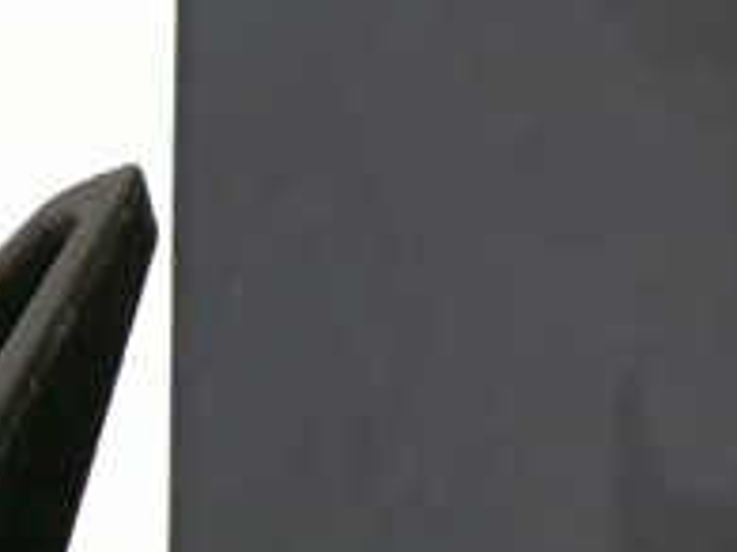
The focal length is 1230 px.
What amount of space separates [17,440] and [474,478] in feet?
1.23

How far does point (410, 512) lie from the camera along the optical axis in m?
0.46

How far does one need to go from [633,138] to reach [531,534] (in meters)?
0.15

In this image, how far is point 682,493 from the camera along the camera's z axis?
426 mm

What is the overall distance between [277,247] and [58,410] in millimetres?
391

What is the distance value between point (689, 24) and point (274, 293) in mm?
190

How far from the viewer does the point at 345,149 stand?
482 millimetres

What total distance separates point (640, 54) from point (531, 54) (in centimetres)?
4.2

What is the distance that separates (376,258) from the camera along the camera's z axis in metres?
0.47

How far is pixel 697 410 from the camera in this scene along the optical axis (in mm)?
425

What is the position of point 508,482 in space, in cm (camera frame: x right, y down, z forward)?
(5.3, 7.6, 45.0)

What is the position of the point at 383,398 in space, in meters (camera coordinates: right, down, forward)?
(0.007, 0.047, 0.470)

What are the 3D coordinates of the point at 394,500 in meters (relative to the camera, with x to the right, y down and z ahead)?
(0.011, 0.085, 0.466)

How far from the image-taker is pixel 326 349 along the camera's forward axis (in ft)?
1.58

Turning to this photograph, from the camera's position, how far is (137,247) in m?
0.12

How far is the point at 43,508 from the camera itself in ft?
0.32

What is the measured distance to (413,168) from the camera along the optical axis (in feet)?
1.54
